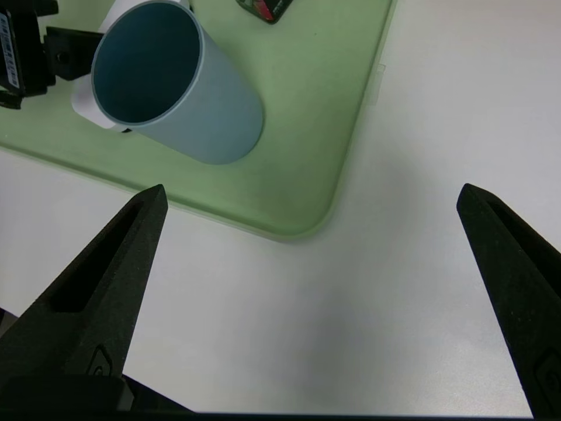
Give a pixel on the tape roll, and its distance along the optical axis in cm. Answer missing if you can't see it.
missing
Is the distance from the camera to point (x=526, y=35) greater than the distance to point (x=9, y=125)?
no
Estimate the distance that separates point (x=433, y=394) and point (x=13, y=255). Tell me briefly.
distance from point (x=433, y=394) to point (x=13, y=255) is roughly 38 cm
